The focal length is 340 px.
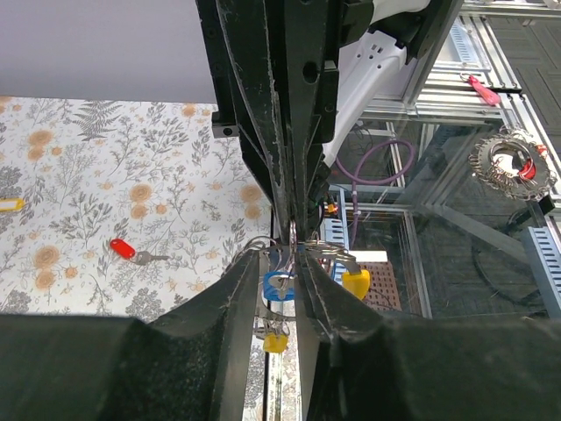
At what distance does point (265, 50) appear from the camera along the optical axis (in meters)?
0.157

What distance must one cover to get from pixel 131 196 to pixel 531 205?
29.87 inches

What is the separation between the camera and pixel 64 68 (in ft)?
2.426

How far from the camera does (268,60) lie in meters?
0.159

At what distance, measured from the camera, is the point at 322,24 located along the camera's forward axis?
15.4 centimetres

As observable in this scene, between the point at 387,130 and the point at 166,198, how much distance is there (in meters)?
0.502

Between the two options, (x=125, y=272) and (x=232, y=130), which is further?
(x=125, y=272)

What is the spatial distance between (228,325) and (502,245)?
700 mm

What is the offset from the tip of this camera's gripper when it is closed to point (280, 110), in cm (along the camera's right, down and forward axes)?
(0.2, -6.9, 1.6)

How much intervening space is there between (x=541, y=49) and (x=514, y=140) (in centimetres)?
240.7

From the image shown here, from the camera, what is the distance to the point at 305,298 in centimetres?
10.0

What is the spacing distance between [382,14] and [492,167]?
455 millimetres

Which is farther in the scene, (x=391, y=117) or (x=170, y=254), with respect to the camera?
(x=391, y=117)

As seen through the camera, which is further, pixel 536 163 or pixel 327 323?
pixel 536 163

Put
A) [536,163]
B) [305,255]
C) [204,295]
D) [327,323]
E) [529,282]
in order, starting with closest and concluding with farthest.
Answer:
[327,323] → [204,295] → [305,255] → [529,282] → [536,163]

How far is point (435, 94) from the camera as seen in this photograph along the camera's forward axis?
807mm

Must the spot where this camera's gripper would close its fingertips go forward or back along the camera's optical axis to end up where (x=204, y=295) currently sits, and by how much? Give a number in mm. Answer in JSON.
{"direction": "back", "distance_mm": 57}

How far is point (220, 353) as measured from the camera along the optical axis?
6.5 centimetres

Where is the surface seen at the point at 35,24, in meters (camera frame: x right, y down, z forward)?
(-0.484, -0.372, 0.661)

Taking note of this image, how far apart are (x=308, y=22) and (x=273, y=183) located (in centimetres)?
7.5

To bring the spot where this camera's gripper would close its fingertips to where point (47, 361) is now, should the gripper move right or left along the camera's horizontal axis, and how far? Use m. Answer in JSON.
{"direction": "left", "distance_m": 0.018}

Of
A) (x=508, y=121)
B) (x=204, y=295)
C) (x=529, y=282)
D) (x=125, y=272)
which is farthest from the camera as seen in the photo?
(x=508, y=121)

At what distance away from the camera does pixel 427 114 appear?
30.35 inches

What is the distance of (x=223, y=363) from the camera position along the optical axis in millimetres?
69

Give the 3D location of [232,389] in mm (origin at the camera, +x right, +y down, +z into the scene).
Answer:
(-12, 42, 82)

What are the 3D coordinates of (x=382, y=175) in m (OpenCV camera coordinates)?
(0.210, -0.083, 0.718)

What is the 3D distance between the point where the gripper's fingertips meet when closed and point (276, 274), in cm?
3.7
